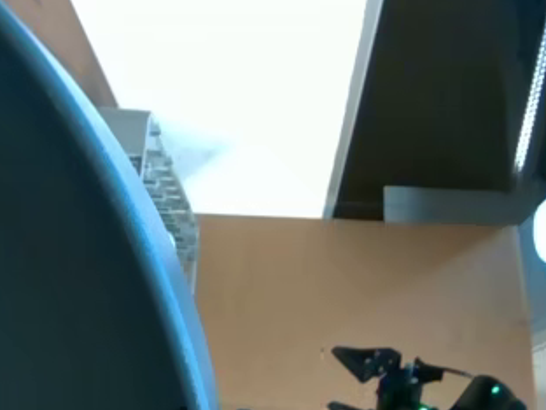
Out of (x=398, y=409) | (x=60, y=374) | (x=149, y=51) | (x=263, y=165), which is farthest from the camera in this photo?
(x=263, y=165)

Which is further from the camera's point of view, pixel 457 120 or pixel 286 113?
pixel 457 120

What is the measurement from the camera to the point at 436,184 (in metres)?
1.454

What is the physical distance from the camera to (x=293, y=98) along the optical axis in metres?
0.935

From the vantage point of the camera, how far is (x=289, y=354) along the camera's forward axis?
1173mm

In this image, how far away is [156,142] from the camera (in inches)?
31.05

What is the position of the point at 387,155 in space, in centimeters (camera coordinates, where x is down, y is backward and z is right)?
(-12.3, -148.0, 28.2)

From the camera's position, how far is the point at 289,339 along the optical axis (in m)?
1.187

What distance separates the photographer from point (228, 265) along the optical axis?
1254mm

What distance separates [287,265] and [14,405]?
1.136 metres

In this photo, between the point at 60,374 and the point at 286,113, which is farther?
the point at 286,113

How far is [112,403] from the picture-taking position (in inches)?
4.51

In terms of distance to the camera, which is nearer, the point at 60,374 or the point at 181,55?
the point at 60,374

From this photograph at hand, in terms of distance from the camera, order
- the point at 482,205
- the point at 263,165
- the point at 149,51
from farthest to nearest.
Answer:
the point at 482,205, the point at 263,165, the point at 149,51

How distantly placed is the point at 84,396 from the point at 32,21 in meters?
0.572

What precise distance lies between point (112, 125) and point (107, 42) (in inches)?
5.75

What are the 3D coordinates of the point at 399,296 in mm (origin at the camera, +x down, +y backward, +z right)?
(195, -1221, 262)

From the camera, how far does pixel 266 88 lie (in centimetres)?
90.5

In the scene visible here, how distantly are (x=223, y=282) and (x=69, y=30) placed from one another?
2.228 ft

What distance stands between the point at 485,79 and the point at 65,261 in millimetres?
1648

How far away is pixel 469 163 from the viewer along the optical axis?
1.485 metres

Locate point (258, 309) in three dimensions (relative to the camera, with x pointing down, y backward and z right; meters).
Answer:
(0.224, -1.215, -0.035)

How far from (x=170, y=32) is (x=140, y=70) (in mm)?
90
